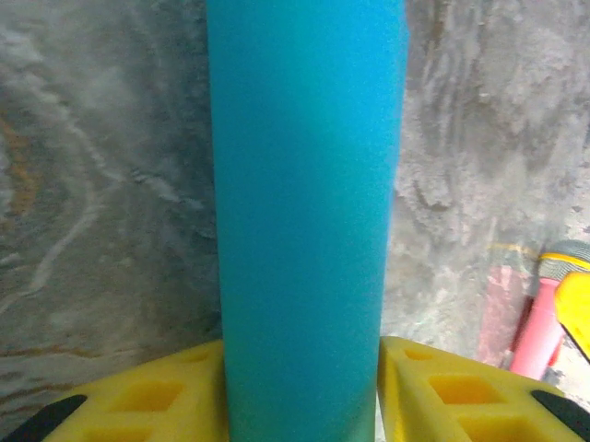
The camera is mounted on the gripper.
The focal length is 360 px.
Which is closer: pixel (516,298), pixel (411,253)?
Answer:
pixel (411,253)
Which is closer: pixel (466,240), pixel (447,143)?
Answer:
pixel (447,143)
Which is closer: pixel (537,397), pixel (428,297)?
Answer:
pixel (537,397)
From the camera, how far is pixel (91,135) in mm?
Answer:
67 mm
